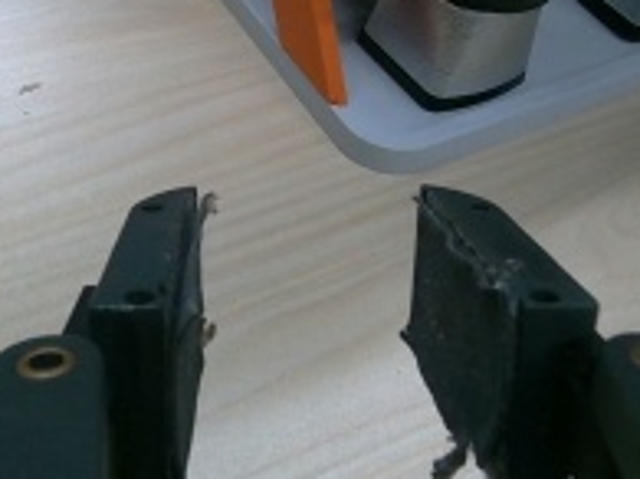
- Depth reading at pixel 362,441? I need it in millimetres. Number only.
= 198
- What's the depth of pixel 234,198 in this frame? I need it in millimetres. Number only.
= 241
- Pixel 178,467 or pixel 142,54, farther from camera?
= pixel 142,54
- What's the distance from my viewpoint to pixel 103,21? I need it in millimetres. Number only.
= 286
